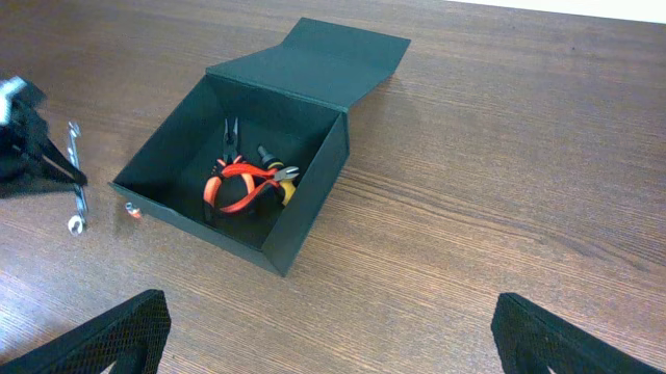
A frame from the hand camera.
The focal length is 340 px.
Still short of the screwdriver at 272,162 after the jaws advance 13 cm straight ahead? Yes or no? Yes.
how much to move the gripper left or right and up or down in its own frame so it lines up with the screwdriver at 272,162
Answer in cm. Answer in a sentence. Aligning the claw with the screwdriver at 272,162 in gripper coordinates takes 7.5 cm left and 7.8 cm down.
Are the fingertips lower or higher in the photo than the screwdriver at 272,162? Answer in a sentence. In the photo, the fingertips appear lower than the screwdriver at 272,162.
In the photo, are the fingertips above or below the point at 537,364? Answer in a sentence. The fingertips appear above the point at 537,364 in the photo.
